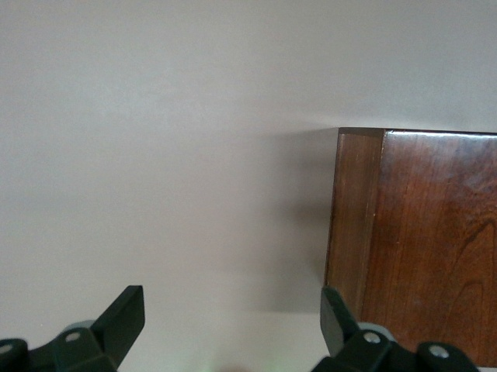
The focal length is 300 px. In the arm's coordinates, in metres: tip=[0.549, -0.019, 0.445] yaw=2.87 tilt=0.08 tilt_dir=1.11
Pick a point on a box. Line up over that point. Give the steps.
Box: pixel (426, 232)
Going straight down, the gripper lands at: (249, 182)
Offset right in the image ~ 0.245 m
Offset up in the image ~ -0.043 m
Image right, in the arm's axes = (cos(yaw), sin(yaw)) = (cos(2.87), sin(2.87)) = (-0.963, 0.268)
Image up, in the arm's axes = (-sin(yaw), cos(yaw)) = (-0.268, -0.963)
Move = offset right * image right + offset up * image up = 0.245 * (-0.963, 0.268) + (-0.043) * (-0.268, -0.963) = (-0.224, 0.107) m
New position = tip + move = (0.549, -0.019) + (-0.224, 0.107) = (0.325, 0.088) m
Distance to move = sqrt((-0.224)**2 + 0.107**2) = 0.248 m
Lined up already (within 0.02 m)? 0.248 >= 0.02, so no
